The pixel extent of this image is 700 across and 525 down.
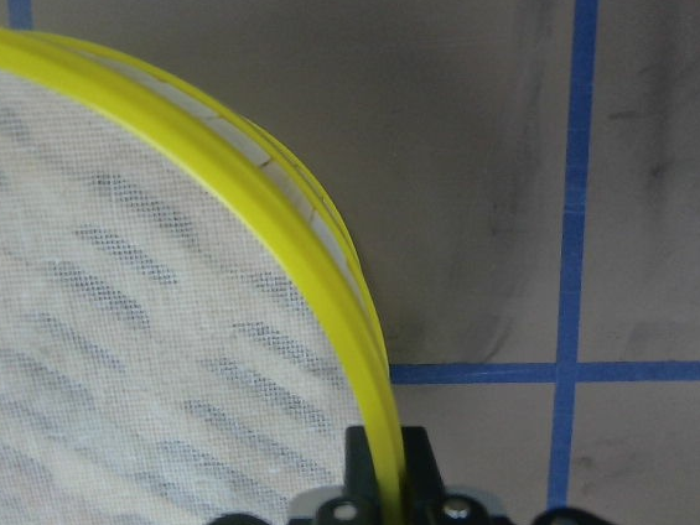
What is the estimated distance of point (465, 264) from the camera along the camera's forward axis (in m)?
0.263

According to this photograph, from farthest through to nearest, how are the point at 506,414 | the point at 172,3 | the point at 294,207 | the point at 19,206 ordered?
the point at 506,414
the point at 172,3
the point at 19,206
the point at 294,207

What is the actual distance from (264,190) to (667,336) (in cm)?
23.0

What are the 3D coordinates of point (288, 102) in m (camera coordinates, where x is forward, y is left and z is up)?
(0.248, 0.027, 0.070)

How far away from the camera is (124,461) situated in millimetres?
169

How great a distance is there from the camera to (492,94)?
0.248m

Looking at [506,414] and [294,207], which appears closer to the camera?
[294,207]

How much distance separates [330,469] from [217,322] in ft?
0.174

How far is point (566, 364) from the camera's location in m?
0.274

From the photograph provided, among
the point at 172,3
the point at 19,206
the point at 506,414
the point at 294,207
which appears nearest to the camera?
the point at 294,207

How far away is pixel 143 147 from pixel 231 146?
35 millimetres

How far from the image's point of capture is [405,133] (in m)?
0.251

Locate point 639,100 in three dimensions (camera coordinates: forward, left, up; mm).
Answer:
(249, -127, 71)

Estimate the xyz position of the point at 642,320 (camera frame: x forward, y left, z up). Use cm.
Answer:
(27.0, -13.7, -2.7)

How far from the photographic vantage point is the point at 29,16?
0.239 m

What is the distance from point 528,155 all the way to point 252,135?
15.2 centimetres

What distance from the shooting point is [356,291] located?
13.3cm

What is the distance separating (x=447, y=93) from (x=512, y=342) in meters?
0.119

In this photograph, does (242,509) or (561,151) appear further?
(561,151)

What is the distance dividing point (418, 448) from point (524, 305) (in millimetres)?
142

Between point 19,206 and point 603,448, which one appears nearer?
point 19,206

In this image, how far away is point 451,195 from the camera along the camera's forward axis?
0.257 meters

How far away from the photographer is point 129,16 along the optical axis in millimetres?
240
